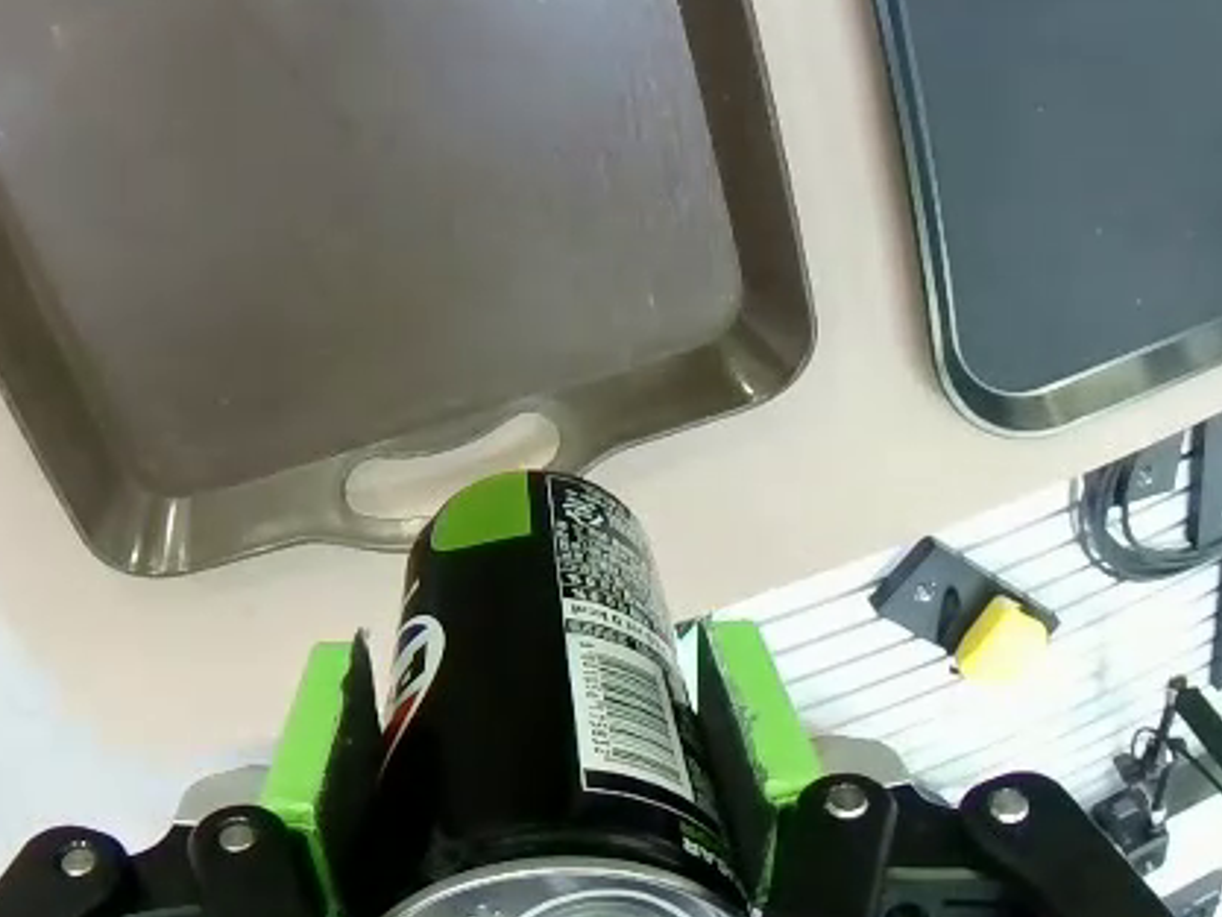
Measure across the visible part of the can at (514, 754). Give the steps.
Actual size ≈ 4.5 cm
Edges: (386, 759), (702, 748)
Apparent size = √((702 − 386)² + (759 − 748)²) = 316 px
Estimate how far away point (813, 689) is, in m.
0.681
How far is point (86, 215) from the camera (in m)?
0.352
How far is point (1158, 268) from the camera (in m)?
0.402
